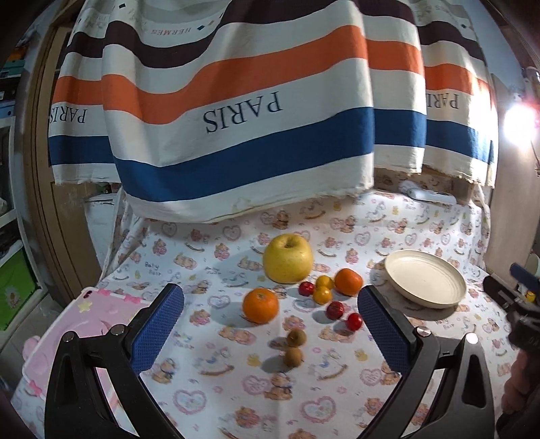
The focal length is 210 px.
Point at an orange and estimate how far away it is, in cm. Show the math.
Pixel: (260, 305)
Edges: (241, 306), (279, 306)
Apparent size = 279 - 241 = 38 px
True size ~ 4.9 cm
Depth = focal length * true size / apparent size = 210 * 4.9 / 38 = 27.1 cm
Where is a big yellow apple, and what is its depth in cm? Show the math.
Pixel: (287, 258)
Edges: (262, 259), (313, 259)
Apparent size = 313 - 262 = 51 px
True size ~ 8.3 cm
Depth = focal length * true size / apparent size = 210 * 8.3 / 51 = 34.2 cm
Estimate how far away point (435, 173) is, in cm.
46.2
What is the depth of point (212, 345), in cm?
22.1
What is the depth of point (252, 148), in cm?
29.3
